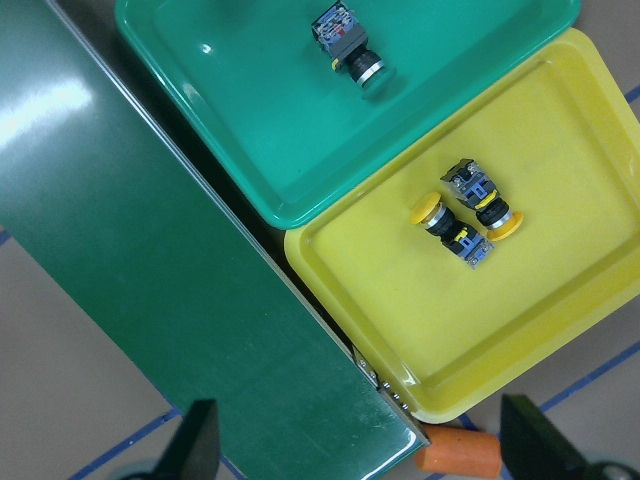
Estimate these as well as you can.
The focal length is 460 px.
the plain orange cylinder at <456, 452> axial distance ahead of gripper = 0.304 meters
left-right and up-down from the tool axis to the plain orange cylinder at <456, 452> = 0.127 meters right, 0.192 meters down
